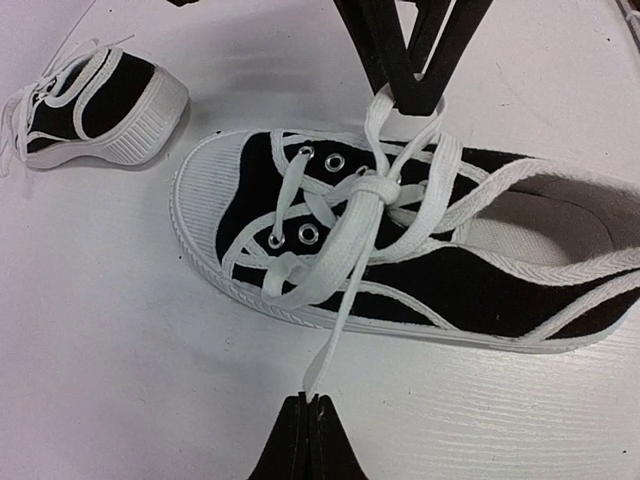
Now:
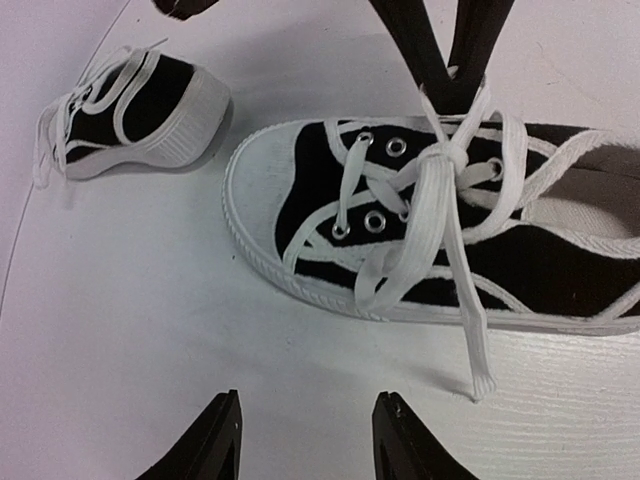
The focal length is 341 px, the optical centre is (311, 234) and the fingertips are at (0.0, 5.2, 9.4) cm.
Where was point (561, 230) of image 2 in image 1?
[488, 254]
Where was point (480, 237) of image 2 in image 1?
[397, 257]
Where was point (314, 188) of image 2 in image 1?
[255, 197]
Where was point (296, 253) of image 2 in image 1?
[234, 259]
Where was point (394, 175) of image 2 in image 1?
[330, 190]
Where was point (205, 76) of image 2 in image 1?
[164, 77]
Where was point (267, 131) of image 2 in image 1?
[217, 138]
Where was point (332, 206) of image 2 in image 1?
[270, 216]
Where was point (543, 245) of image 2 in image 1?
[468, 268]
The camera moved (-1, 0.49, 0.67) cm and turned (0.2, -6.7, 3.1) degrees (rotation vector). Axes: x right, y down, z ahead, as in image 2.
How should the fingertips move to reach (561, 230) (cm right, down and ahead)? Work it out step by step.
Match in image 1: (488, 254)
Lens distortion: too large to triangulate
Estimated depth ≈ 9.3 cm
Right of the camera ≈ 8.4 cm
Down from the camera ≈ -0.1 cm
From the fingertips = (right, down, depth) − fingertips = (8.4, -0.1, 9.3) − (0.0, 5.2, 9.4) = (8.4, -5.3, -0.1) cm
Between the fingers? no
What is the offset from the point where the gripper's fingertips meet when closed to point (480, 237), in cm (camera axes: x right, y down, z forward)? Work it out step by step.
Match in image 1: (397, 257)
Lens distortion: too large to triangulate
Estimated depth ≈ 10.2 cm
Right of the camera ≈ 5.5 cm
Down from the camera ≈ 0.1 cm
From the fingertips = (right, down, depth) − fingertips = (5.5, 0.1, 10.2) − (0.0, 5.2, 9.4) = (5.5, -5.1, 0.8) cm
Between the fingers? no
